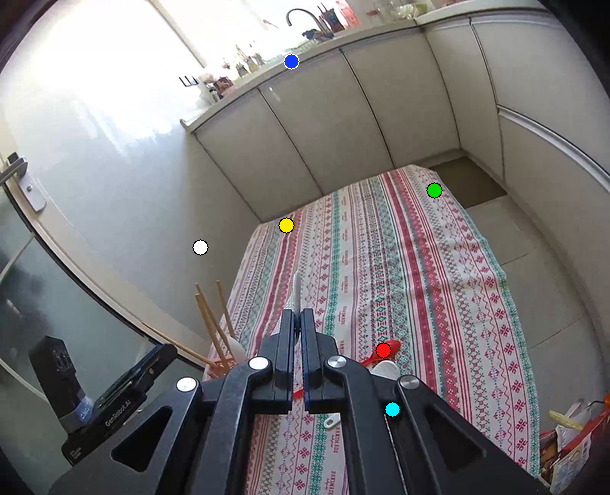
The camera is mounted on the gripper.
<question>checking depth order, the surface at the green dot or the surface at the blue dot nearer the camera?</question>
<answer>The surface at the green dot</answer>
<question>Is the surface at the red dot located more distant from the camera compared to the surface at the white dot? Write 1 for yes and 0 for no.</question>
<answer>0</answer>
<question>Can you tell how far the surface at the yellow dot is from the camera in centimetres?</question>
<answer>70.8 cm</answer>
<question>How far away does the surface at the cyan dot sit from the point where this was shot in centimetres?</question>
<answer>6.2 cm</answer>
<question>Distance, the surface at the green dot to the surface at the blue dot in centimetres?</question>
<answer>78.0 cm</answer>
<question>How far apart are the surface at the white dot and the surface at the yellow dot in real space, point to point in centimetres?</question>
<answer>39.2 cm</answer>
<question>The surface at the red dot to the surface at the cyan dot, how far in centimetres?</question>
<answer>27.9 cm</answer>
